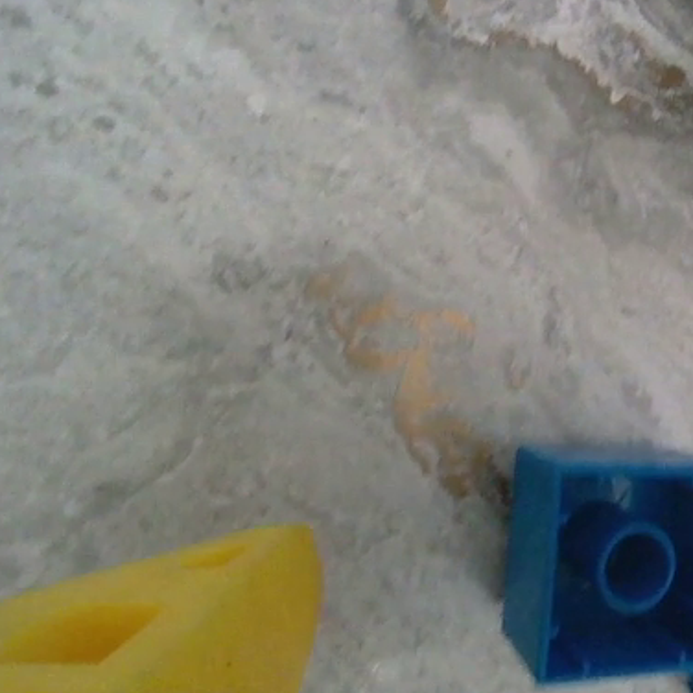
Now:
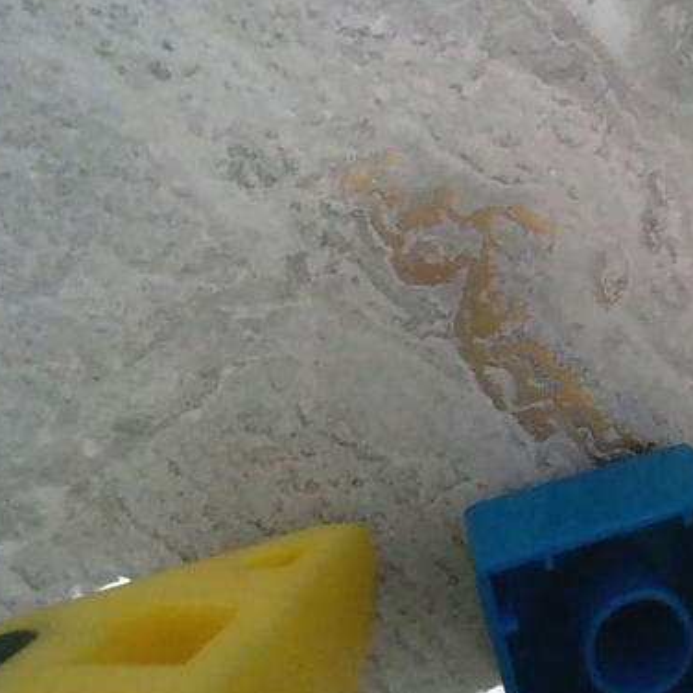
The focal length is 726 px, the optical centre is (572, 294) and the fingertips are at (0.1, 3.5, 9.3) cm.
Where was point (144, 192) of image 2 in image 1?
[139, 291]
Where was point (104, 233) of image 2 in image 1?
[100, 324]
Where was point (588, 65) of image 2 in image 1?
[506, 202]
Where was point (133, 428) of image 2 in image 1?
[111, 491]
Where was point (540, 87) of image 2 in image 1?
[468, 217]
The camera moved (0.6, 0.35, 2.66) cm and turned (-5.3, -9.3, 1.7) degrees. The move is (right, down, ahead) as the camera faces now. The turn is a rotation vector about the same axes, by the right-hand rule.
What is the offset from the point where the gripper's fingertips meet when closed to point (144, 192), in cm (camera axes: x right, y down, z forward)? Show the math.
Match in image 1: (139, 291)
Lens distortion: small
Corrected for the turn = (139, 291) rotated by (5.3, 9.3, -1.7) degrees = (284, 237)
Parallax in x = 284 - 144 = 140 px
Pixels from centre = 284 - 572 = -288 px
Depth = (focal length × move right - pixels from centre × move ahead) / parallax = (726 × 0.6 - (-288) × 2.66) / 140 = (435.6 - (-766.08)) / 140 = 1201.68 / 140 = 8.6 cm
Right of the camera = (x - centre x) × depth / focal length = (144 - 572) × 8.6 / 726 = -5.1 cm
Down from the camera = (y - centre y) × depth / focal length = (192 - 294) × 8.6 / 726 = -1.2 cm
From the fingertips = (right, down, depth) - fingertips = (-5.1, -1.2, 8.6) - (0.1, 3.5, 9.3) = (-5.2, -4.7, -0.7) cm
Is that point where the fingertips would close? no
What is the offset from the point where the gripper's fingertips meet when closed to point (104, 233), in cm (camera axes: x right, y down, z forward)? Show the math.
Match in image 1: (100, 324)
Lens distortion: small
Corrected for the turn = (100, 324) rotated by (5.3, 9.3, -1.7) degrees = (253, 268)
Parallax in x = 253 - 104 = 149 px
Pixels from centre = 253 - 572 = -319 px
Depth = (focal length × move right - pixels from centre × move ahead) / parallax = (726 × 0.6 - (-319) × 2.66) / 149 = (435.6 - (-848.54)) / 149 = 1284.14 / 149 = 8.6 cm
Right of the camera = (x - centre x) × depth / focal length = (104 - 572) × 8.6 / 726 = -5.5 cm
Down from the camera = (y - centre y) × depth / focal length = (233 - 294) × 8.6 / 726 = -0.7 cm
From the fingertips = (right, down, depth) - fingertips = (-5.5, -0.7, 8.6) - (0.1, 3.5, 9.3) = (-5.6, -4.2, -0.7) cm
Is that point where the fingertips would close? no
